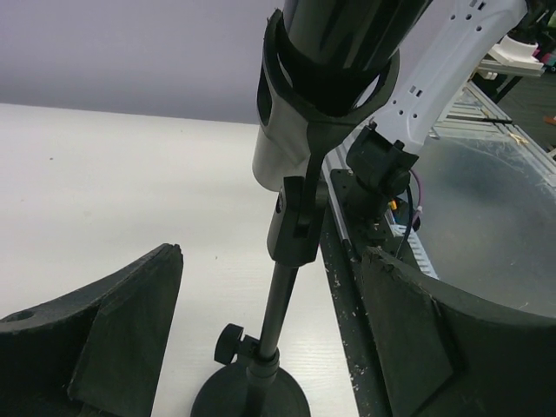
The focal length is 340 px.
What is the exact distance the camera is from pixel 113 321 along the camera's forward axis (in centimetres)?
8.4

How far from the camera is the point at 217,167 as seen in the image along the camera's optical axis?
1.922 ft

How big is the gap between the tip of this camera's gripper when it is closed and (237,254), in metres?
0.325

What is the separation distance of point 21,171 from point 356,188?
50.4 centimetres

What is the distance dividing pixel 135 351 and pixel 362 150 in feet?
1.366

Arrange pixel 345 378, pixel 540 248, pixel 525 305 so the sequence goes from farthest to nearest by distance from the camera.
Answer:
pixel 540 248 → pixel 525 305 → pixel 345 378

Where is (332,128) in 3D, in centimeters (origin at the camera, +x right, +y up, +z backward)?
(1.7, 2.6, -10.7)

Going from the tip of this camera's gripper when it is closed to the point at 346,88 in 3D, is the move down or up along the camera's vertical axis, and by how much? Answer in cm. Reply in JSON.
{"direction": "up", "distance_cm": 5.2}

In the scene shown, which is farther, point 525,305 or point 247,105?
point 247,105

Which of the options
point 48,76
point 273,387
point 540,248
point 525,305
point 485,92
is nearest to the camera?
point 273,387

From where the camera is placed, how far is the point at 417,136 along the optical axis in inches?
16.80

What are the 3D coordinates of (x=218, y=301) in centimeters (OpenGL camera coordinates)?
(-7.3, -11.1, -41.2)

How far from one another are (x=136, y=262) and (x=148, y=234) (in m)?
0.371

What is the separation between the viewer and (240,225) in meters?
0.504

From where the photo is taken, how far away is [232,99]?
2.398ft

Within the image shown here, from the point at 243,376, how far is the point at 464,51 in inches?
16.73

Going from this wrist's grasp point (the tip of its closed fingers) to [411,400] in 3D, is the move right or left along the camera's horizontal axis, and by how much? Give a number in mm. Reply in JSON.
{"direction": "right", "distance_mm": 40}

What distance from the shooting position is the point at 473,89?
3.371 feet

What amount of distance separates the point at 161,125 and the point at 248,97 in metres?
0.199

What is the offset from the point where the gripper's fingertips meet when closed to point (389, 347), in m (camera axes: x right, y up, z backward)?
(0.040, -0.027, 0.038)

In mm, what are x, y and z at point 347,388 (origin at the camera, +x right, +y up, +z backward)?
(74, -193, -367)

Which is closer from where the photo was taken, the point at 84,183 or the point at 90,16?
the point at 84,183

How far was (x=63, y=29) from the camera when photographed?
59.7 cm

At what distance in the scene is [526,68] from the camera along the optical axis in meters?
1.168

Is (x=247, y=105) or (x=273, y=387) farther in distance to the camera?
(x=247, y=105)

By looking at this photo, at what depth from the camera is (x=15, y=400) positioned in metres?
0.057

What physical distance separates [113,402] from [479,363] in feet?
0.275
